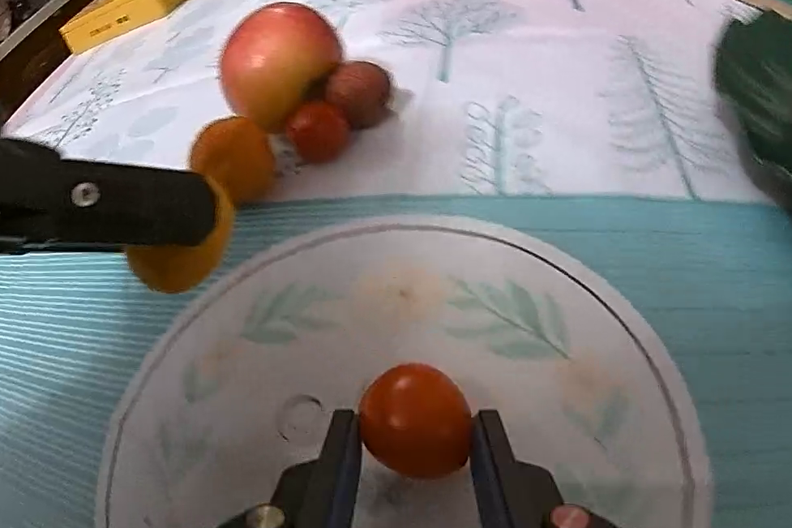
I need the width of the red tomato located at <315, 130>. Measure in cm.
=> 2.6 centimetres
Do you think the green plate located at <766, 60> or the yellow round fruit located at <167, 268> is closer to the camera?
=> the yellow round fruit
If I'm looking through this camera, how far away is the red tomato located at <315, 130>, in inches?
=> 8.3 inches
